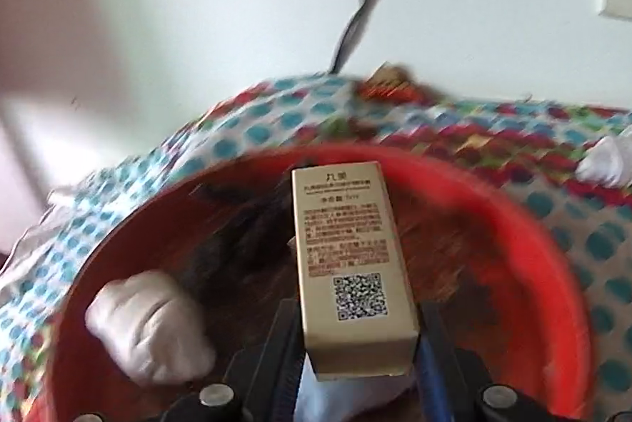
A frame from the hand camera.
Prompt: Is the red basin near [535, 273] farther from or closer to the camera than the beige box near [350, 265]? State which.
Response: farther

Prompt: In the wrist camera image, does the beige box near [350, 265] need to be moved right or left to be at the red basin near [535, 273]?
Response: right

Prompt: Is the beige box near [350, 265] too big across to fit between gripper fingers set to 1 centimetre? True or false?
Response: true

